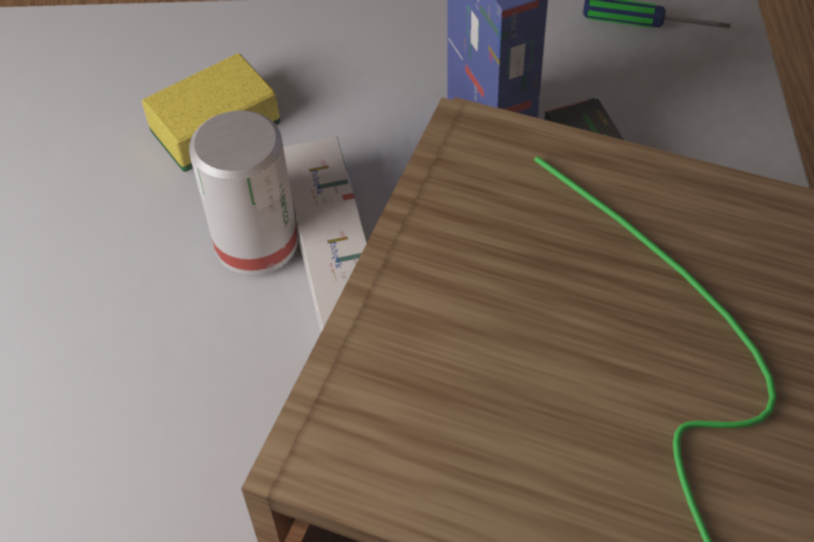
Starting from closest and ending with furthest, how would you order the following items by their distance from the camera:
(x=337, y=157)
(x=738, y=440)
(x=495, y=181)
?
(x=738, y=440) < (x=495, y=181) < (x=337, y=157)

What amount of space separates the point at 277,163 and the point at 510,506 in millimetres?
349

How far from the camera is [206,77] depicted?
3.297ft

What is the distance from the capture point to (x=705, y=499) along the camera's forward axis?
594 mm

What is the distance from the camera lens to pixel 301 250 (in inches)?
36.99

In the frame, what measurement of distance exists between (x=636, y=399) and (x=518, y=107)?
34.9 cm

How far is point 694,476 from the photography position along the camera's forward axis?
1.973ft

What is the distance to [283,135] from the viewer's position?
1015mm

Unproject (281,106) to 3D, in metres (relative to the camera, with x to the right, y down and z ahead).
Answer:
(-0.108, -0.143, 1.036)

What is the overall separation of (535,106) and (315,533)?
418 mm

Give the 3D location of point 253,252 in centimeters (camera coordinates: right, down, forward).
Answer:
(-11.6, -1.4, 89.9)

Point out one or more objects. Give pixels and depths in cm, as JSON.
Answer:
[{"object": "can", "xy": [245, 191], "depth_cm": 84.3}]

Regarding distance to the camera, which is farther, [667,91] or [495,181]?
[667,91]

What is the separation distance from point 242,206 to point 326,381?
251mm

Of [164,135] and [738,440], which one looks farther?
[164,135]

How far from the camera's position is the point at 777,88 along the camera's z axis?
1.03m

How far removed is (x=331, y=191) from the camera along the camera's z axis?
36.54 inches

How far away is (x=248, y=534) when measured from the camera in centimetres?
79.9
